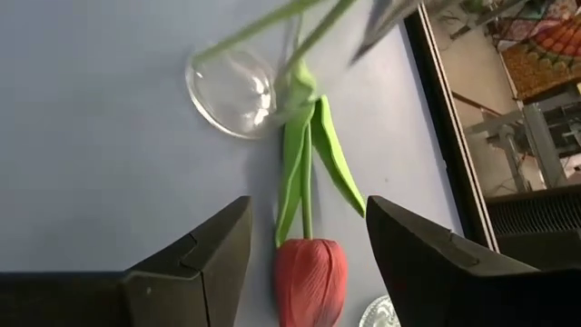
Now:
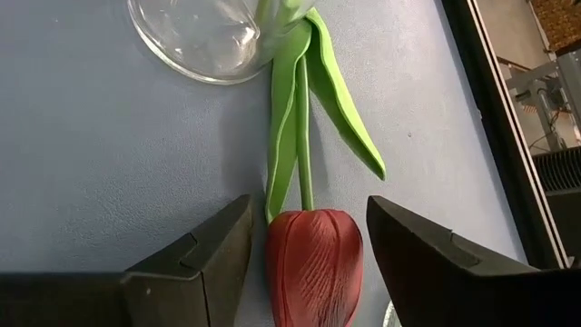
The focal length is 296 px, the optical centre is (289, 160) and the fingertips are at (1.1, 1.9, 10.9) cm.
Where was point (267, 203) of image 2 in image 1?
[277, 232]
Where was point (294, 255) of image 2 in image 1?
[299, 272]
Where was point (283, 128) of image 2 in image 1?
[293, 175]
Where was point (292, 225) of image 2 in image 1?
[299, 252]
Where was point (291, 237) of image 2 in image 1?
[299, 260]
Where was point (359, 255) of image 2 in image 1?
[344, 276]
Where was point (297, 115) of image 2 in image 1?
[302, 166]
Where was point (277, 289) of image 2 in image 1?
[284, 296]
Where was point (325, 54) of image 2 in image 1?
[325, 120]
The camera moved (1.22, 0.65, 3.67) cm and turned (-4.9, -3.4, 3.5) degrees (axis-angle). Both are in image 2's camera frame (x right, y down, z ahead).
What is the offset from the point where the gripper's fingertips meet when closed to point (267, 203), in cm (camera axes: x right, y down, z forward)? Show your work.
In image 1: (277, 232)
Lens distortion: small
Without the rotation = (277, 232) rotated by (4.9, 3.4, -3.5) degrees = (298, 206)
Shift in x = 298 - 267 = 31 px
Pixels from centre = 298 - 289 = 9 px
Depth = (focal length * move right - pixels from centre * move ahead) / shift = (296 * 1.22 - 9 * 3.67) / 31 = (361.12 - 33.03) / 31 = 328.09 / 31 = 10.6 cm
Right of the camera = (x - centre x) * depth / focal length = (267 - 289) * 10.6 / 296 = -0.8 cm
Down from the camera = (y - centre y) * depth / focal length = (203 - 160) * 10.6 / 296 = 1.5 cm
From the fingertips = (right, down, depth) - fingertips = (-0.8, 1.5, 10.6) - (1.1, 1.9, 10.9) = (-1.9, -0.4, -0.3) cm
Between the fingers? yes
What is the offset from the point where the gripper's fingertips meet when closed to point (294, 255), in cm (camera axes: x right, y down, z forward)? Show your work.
In image 1: (299, 272)
Lens distortion: small
Without the rotation = (299, 272) rotated by (4.9, 3.4, -3.5) degrees = (322, 243)
Shift in x = 322 - 294 = 28 px
Pixels from centre = 322 - 289 = 33 px
Depth = (focal length * move right - pixels from centre * move ahead) / shift = (296 * 1.22 - 33 * 3.67) / 28 = (361.12 - 121.11) / 28 = 240.01 / 28 = 8.6 cm
Right of the camera = (x - centre x) * depth / focal length = (294 - 289) * 8.6 / 296 = 0.1 cm
Down from the camera = (y - centre y) * depth / focal length = (255 - 160) * 8.6 / 296 = 2.8 cm
From the fingertips = (right, down, depth) - fingertips = (0.1, 2.8, 8.6) - (1.1, 1.9, 10.9) = (-1.0, 0.9, -2.3) cm
Between the fingers? maybe
